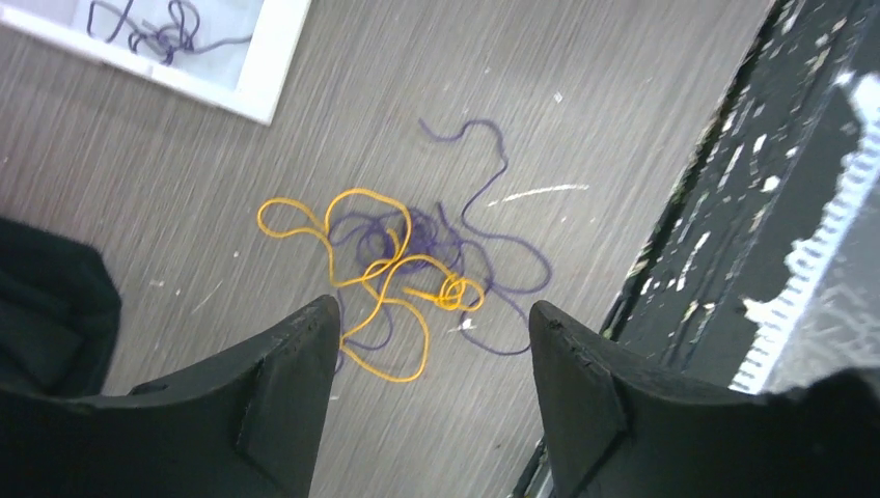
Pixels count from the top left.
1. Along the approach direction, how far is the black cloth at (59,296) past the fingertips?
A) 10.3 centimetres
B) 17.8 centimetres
A
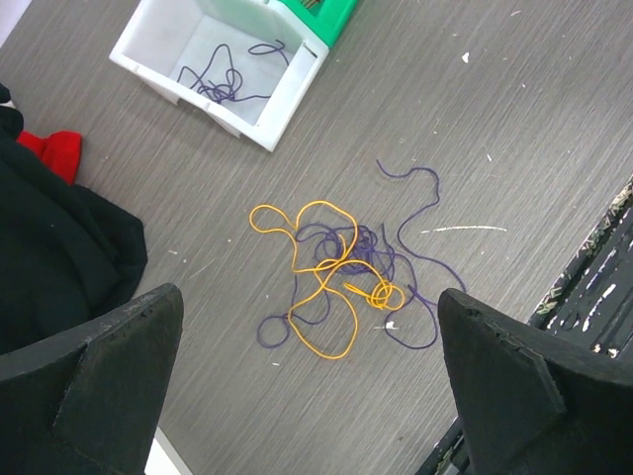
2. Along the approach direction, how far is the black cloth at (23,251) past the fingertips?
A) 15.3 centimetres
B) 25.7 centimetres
A
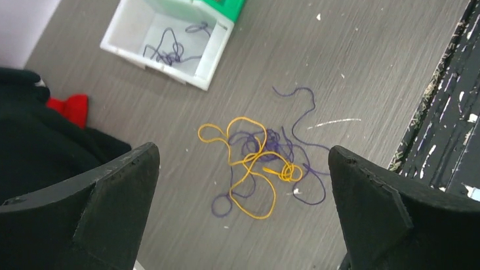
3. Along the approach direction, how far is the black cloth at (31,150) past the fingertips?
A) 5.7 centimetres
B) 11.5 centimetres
B
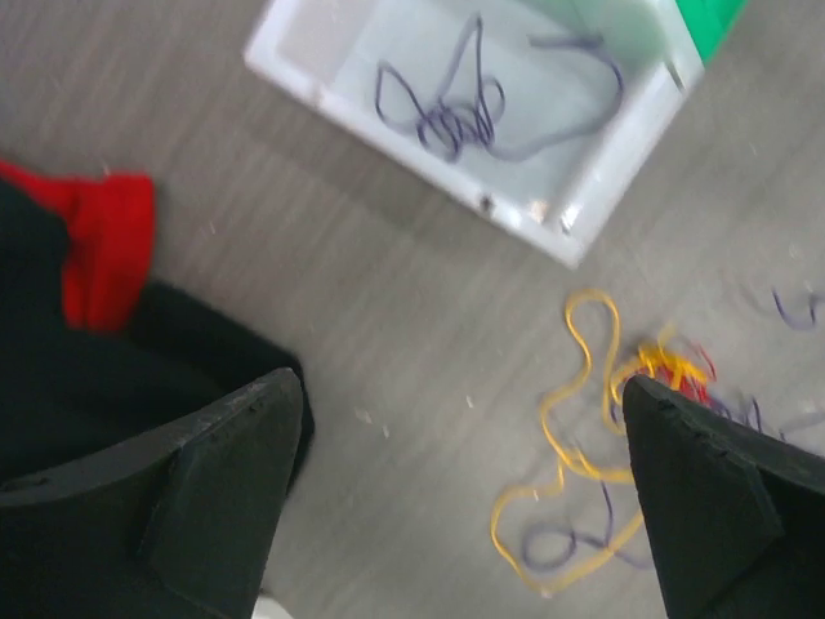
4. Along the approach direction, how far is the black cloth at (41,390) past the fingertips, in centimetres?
0.7 centimetres
